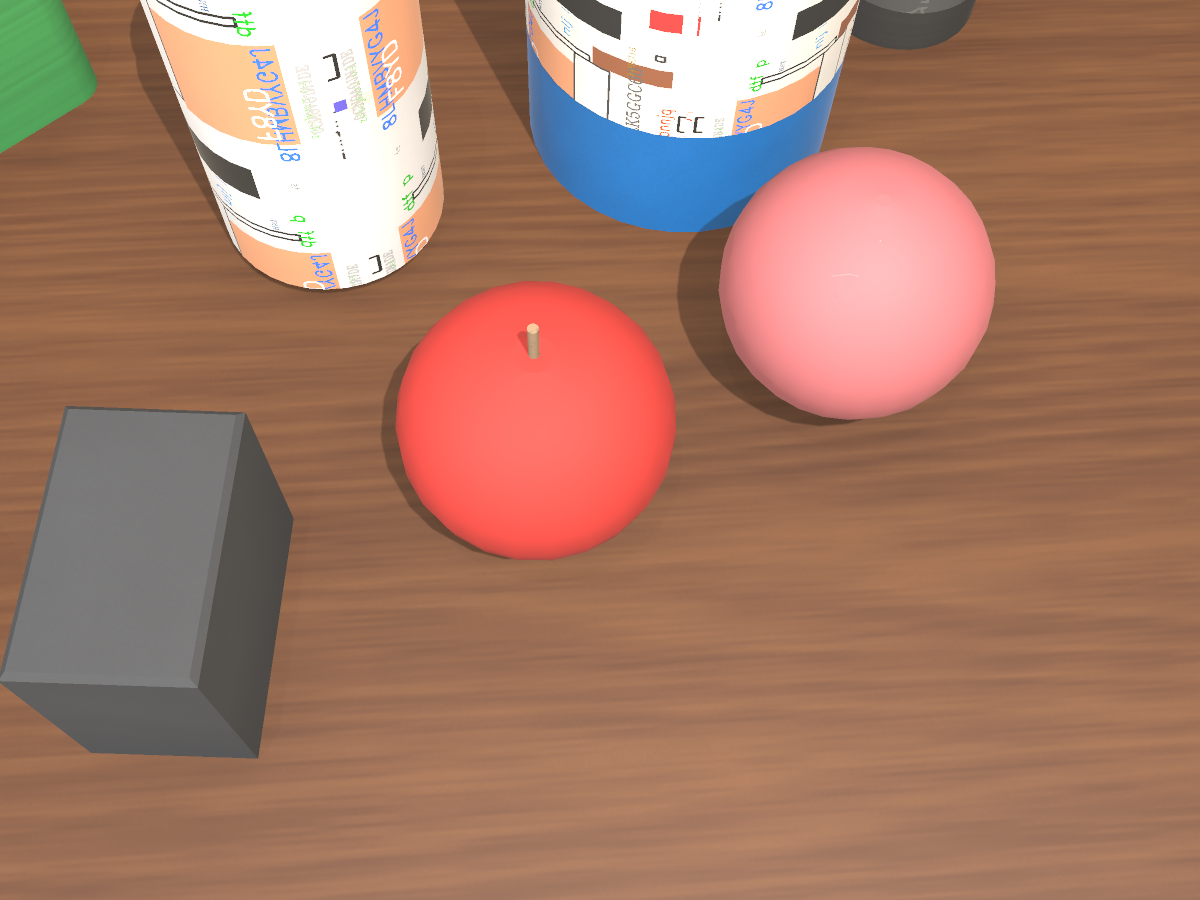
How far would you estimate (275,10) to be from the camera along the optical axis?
0.264 meters

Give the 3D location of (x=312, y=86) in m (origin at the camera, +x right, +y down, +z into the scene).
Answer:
(-0.063, -0.079, 0.285)

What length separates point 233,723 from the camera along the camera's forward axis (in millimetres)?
277

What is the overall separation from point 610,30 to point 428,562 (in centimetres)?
13.5

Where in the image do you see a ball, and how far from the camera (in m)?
[857, 283], 0.291 m

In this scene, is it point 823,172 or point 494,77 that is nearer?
point 823,172

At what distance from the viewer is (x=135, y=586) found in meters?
0.257

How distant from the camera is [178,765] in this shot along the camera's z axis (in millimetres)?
299

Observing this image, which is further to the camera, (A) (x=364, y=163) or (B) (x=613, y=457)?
(A) (x=364, y=163)

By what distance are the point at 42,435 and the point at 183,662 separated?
11.6 centimetres

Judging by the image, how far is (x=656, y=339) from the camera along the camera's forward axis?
1.162 feet

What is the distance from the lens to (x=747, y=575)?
1.062 ft

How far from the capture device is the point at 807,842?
0.295 meters

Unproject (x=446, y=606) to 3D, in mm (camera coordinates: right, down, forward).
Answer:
(-37, 38, 318)

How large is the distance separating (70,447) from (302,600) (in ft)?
0.232

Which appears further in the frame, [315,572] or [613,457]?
[315,572]

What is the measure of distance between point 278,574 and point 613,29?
152mm

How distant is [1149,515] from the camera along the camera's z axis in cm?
33.4
